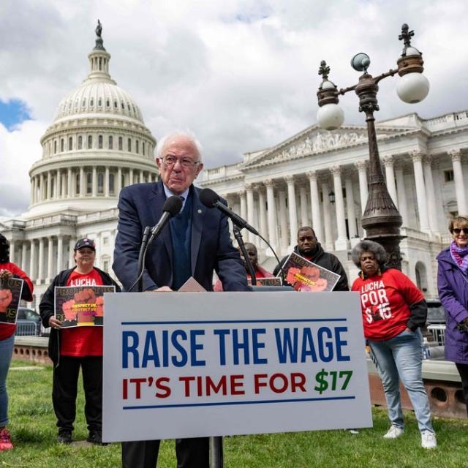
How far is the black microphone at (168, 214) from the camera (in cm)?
284.2
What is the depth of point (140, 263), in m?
2.668
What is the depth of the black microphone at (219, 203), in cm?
316.4
